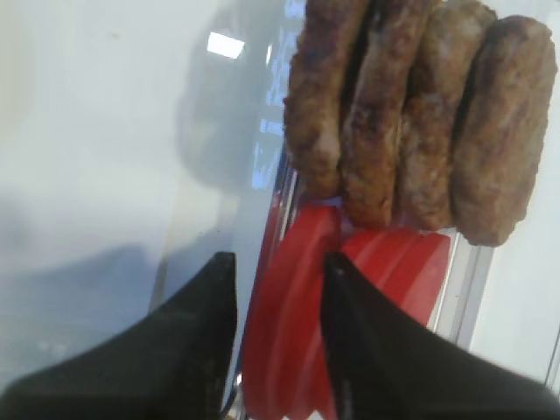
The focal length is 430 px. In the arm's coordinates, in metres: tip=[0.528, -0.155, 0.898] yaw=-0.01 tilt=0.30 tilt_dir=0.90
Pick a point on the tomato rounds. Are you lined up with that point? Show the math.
Tomato rounds: pixel (293, 332)
Spot straight below the gripper: (279, 281)
Offset right in the picture ≈ 0.004 m
Offset up in the picture ≈ -0.014 m
Picture right, in the arm's axes = (cos(yaw), sin(yaw)) = (cos(-0.01), sin(-0.01)) = (1.000, -0.010)
Picture up, in the arm's axes = (-sin(yaw), cos(yaw)) = (0.010, 1.000)
Move = offset right × picture right + offset up × picture up = 0.004 × (1.000, -0.010) + (-0.014) × (0.010, 1.000) = (0.004, -0.014) m
Target = tip + move = (0.528, -0.155) + (0.004, -0.014) = (0.532, -0.169) m
Length of the move = √(0.004² + (-0.014)²) = 0.015 m
Lined up (within 0.02 m)? 0.015 < 0.02, so yes
